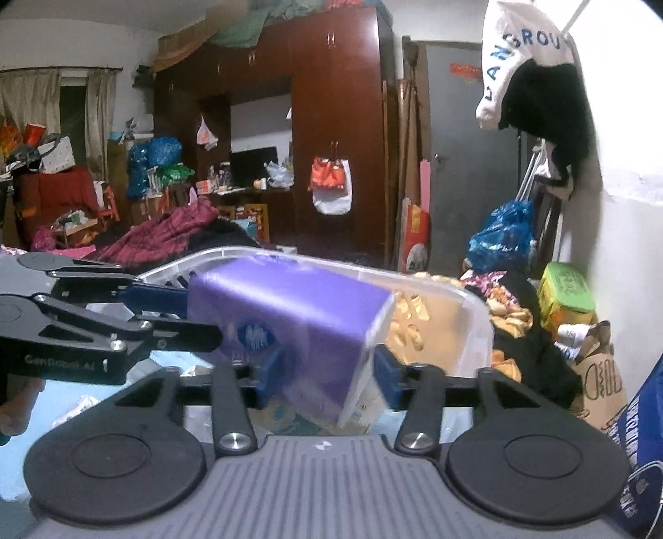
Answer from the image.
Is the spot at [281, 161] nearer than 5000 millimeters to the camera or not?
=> Yep
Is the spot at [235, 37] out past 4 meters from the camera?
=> Nope
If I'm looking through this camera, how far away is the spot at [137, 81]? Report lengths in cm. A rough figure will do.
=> Approximately 271 centimeters
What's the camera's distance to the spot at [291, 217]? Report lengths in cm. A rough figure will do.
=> Approximately 262 centimeters
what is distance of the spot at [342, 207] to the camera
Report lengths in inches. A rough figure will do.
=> Approximately 92 inches
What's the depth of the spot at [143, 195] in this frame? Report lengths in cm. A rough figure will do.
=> Approximately 264 centimeters
